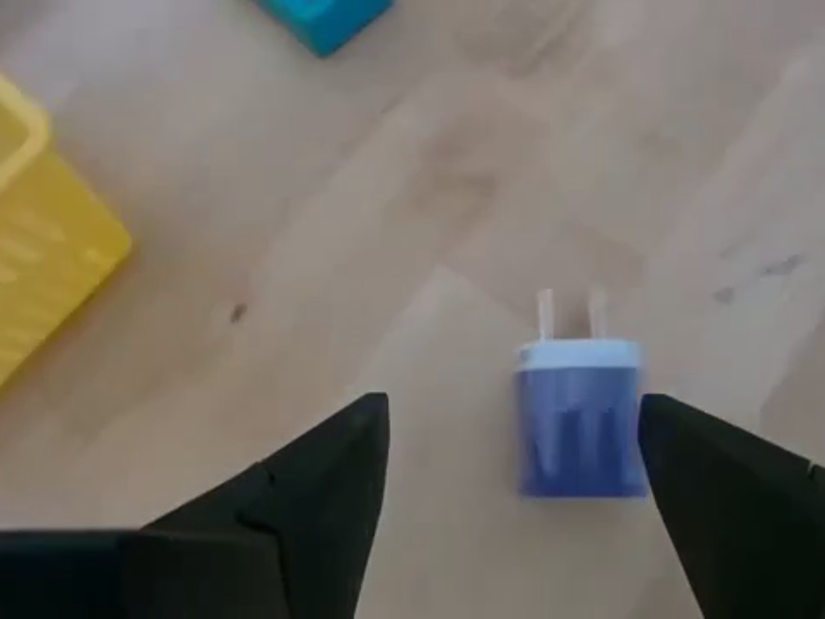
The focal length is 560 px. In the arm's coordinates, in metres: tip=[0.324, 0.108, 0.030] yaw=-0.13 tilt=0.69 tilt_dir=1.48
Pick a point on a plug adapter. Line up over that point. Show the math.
Plug adapter: at (583, 418)
Going straight down, the gripper lands at: (505, 435)
Offset right in the picture ~ 0.015 m
Offset up in the picture ~ 0.000 m
Picture right, in the arm's axes = (cos(yaw), sin(yaw)) = (cos(-0.13), sin(-0.13)) = (0.992, -0.130)
Picture up, in the arm's axes = (-sin(yaw), cos(yaw)) = (0.130, 0.992)
Move = offset right * picture right + offset up * picture up = 0.015 * (0.992, -0.130) + 0.000 * (0.130, 0.992) = (0.015, -0.002) m
Target = tip + move = (0.324, 0.108) + (0.015, -0.002) = (0.339, 0.106) m
Distance to move = sqrt(0.015**2 + (-0.002)**2) = 0.015 m
Lined up to begin with (within 0.02 m)? 0.015 < 0.02, so yes
